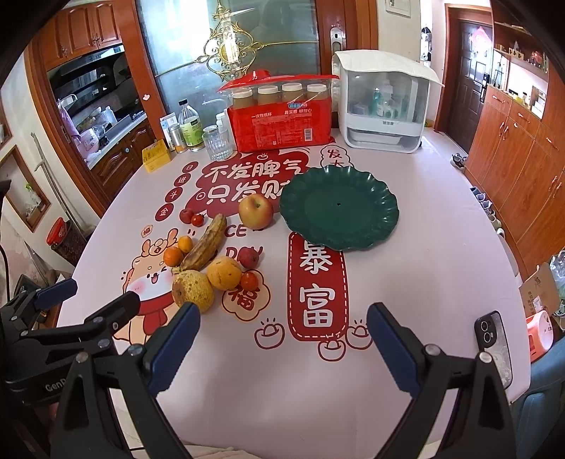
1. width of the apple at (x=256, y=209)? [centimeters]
6.4 cm
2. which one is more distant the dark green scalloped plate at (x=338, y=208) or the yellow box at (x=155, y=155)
the yellow box
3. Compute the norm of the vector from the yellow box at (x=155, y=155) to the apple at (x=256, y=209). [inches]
21.2 in
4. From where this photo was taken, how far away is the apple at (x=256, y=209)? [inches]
15.1 in
